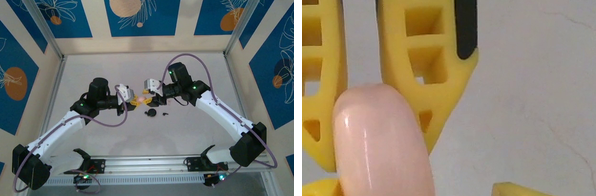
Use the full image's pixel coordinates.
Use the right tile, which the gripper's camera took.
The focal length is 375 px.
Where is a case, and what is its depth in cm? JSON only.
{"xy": [385, 190], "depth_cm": 7.9}
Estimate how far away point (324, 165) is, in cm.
10.0
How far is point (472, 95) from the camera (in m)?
0.434
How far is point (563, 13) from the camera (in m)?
0.541
